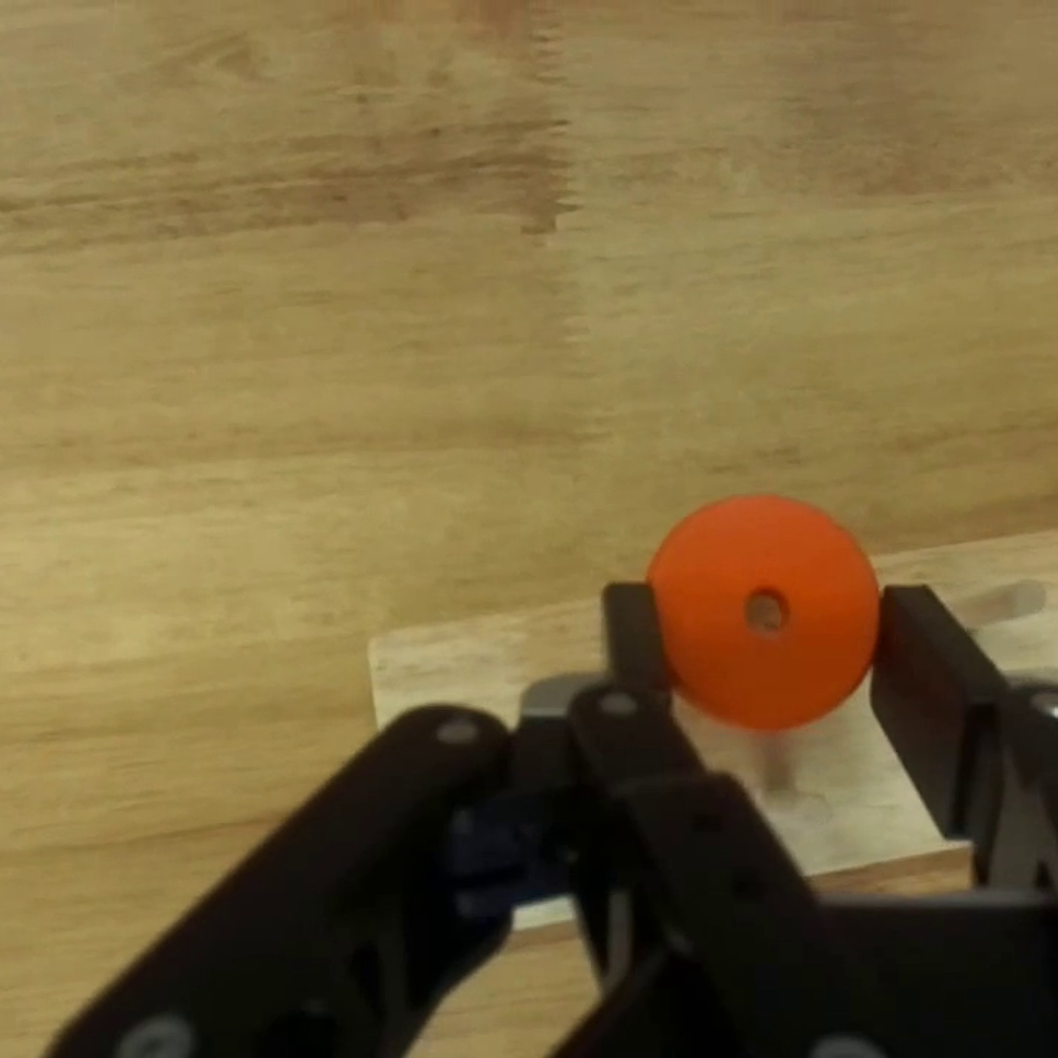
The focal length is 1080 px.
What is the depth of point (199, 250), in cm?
21.1
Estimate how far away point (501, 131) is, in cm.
22.1
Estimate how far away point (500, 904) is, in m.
0.119
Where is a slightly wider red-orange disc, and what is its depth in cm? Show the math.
Location: (760, 575)
Edge pixels: (741, 497), (798, 725)
Span in the image = √((798 − 741)² + (725 − 497)²) = 235 px
Actual span ≈ 3.5 cm
Distance = focal length × actual span / span in the image = 1080 × 3.5 / 235 = 16.1 cm
